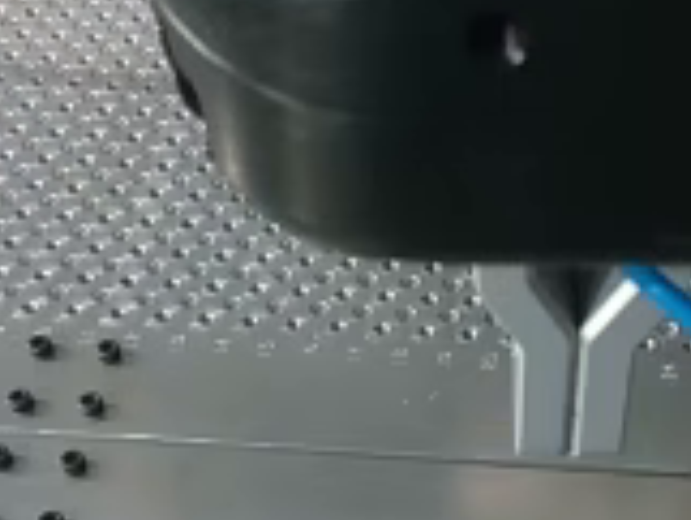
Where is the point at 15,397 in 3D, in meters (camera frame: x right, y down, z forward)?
(-0.140, 0.059, 0.572)

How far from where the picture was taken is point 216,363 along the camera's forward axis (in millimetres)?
581

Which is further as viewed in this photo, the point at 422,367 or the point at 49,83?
the point at 49,83

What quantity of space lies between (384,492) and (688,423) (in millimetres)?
134

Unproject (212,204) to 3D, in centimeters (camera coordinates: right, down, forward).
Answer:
(-6.5, -2.7, 65.3)

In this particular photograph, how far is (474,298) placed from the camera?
60.2cm

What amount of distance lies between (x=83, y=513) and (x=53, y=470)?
2.6 cm

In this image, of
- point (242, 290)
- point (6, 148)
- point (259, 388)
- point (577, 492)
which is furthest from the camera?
point (6, 148)

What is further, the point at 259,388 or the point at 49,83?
the point at 49,83

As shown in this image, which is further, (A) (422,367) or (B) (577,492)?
(A) (422,367)

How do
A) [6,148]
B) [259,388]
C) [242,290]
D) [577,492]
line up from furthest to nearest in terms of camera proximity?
[6,148]
[242,290]
[259,388]
[577,492]

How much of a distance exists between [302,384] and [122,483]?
0.285 feet

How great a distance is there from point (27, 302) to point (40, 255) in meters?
0.03

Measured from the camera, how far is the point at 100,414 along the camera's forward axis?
1.847ft

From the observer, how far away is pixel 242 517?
1.714ft

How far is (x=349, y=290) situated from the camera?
0.61 meters

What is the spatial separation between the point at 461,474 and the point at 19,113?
0.32 meters

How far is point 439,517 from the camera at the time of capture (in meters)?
0.52

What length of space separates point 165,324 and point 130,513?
10.2 centimetres

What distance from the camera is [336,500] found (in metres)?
0.53

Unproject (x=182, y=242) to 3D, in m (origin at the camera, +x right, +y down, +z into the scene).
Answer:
(-0.077, -0.008, 0.636)

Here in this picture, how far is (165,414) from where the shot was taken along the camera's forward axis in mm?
561

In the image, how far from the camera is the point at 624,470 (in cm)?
52.8
